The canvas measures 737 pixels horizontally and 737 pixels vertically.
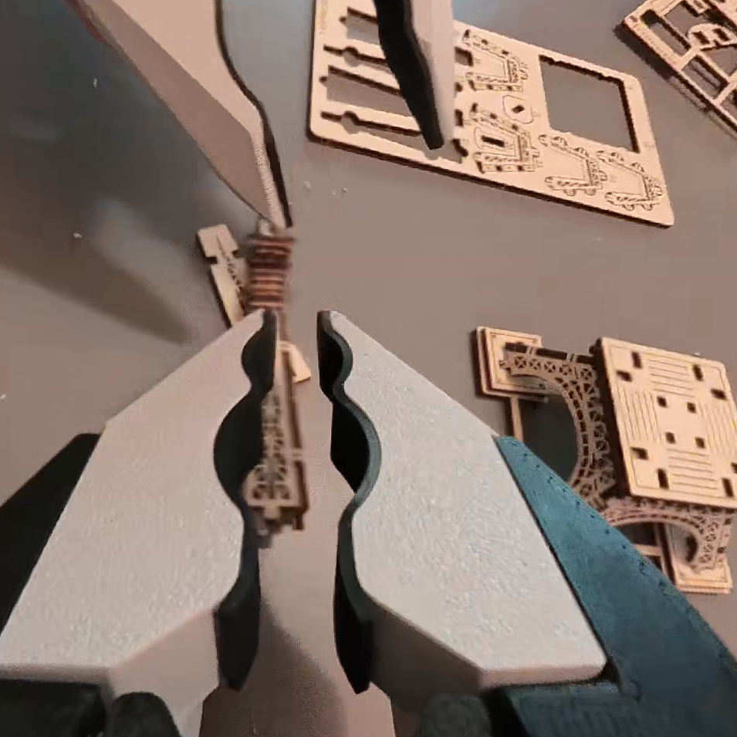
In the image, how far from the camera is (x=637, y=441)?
18.2 cm

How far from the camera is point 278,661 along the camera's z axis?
6.19 inches

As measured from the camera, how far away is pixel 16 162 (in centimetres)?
18.3

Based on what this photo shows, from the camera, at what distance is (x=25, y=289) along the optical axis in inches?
6.67

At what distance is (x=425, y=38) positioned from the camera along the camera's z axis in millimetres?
138

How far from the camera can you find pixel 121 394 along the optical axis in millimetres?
168

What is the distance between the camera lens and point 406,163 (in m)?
0.246

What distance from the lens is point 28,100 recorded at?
19.4 cm

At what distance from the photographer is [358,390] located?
104mm

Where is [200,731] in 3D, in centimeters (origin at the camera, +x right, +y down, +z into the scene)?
(-4.1, 8.7, 14.5)
